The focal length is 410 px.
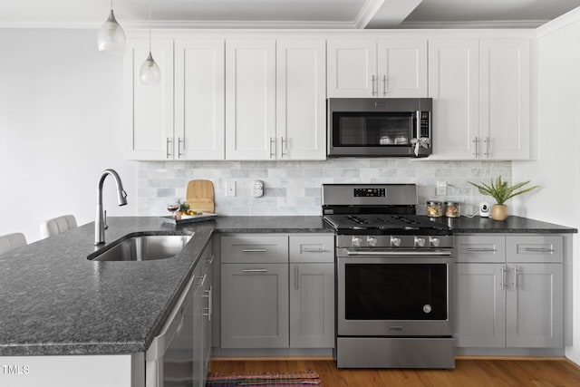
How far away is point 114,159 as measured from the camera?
133 inches

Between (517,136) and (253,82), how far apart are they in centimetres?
201

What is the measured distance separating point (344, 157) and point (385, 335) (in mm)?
1284

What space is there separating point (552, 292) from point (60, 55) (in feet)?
13.4

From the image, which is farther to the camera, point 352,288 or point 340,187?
point 340,187

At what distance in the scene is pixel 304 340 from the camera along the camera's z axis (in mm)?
2725

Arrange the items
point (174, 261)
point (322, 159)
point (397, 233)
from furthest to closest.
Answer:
point (322, 159), point (397, 233), point (174, 261)

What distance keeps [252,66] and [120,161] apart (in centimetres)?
137

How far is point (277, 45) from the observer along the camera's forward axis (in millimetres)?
2977

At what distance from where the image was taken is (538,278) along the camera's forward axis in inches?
106

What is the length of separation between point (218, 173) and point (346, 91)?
1.21 metres

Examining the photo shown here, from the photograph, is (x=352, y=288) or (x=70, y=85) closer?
(x=352, y=288)

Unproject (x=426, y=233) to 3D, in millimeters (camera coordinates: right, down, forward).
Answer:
(869, 254, 2588)

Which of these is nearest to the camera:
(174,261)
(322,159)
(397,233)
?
(174,261)

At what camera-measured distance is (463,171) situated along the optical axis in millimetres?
3359

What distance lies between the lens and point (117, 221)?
3068 millimetres

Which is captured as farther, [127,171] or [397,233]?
[127,171]

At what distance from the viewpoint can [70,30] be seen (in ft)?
10.9

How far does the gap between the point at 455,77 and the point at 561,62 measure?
2.21ft

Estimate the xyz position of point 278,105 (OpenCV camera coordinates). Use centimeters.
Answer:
(-8, -65, 300)

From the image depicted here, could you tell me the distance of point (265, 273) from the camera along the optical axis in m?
2.71

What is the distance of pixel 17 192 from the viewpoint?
11.0ft

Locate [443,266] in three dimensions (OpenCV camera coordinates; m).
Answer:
(0.99, 0.47, 2.61)
